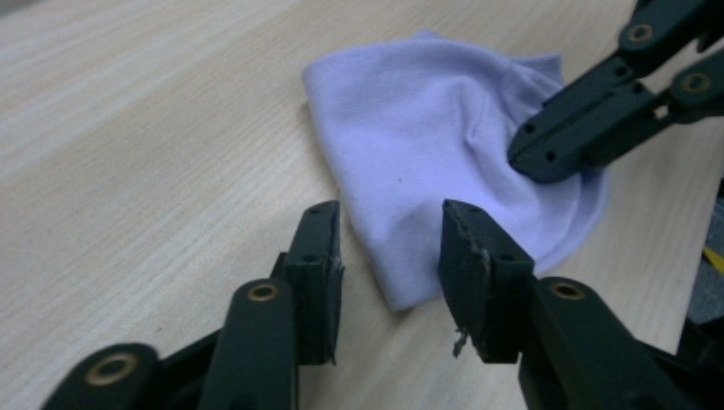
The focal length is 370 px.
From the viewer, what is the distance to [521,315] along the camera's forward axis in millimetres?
69

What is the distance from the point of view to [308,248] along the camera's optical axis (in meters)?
0.074

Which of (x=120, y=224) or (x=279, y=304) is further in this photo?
(x=120, y=224)

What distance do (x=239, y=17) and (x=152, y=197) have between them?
0.087 m

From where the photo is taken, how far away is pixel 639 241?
145mm

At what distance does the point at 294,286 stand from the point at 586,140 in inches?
3.79

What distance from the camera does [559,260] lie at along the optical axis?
11.7 cm

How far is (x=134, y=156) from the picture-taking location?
0.115 m

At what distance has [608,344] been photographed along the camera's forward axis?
0.052 m

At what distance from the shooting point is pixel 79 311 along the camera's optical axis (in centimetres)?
9.3

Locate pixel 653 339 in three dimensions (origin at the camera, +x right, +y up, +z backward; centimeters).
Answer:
(10.1, -4.7, -12.7)

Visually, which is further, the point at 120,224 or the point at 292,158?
the point at 292,158

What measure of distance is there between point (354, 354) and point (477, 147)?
0.074 meters

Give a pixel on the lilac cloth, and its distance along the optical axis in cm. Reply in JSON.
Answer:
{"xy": [444, 161], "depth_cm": 11.9}

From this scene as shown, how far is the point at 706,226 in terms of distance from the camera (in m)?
0.155

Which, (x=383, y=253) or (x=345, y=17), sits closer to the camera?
(x=383, y=253)

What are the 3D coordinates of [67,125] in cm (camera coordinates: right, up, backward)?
(-9.1, 2.5, -11.4)

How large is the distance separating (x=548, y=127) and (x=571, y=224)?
0.033 m
